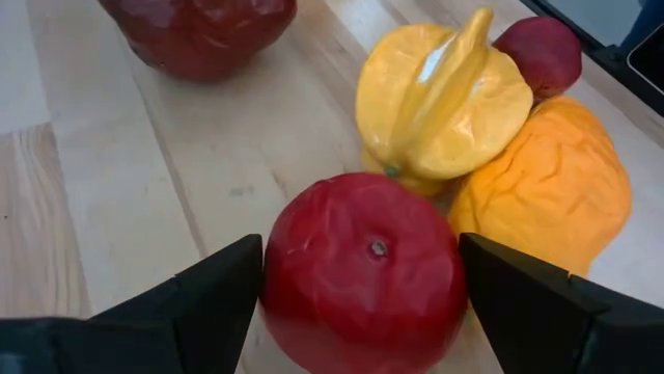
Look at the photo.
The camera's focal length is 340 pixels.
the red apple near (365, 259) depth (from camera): 3.4 inches
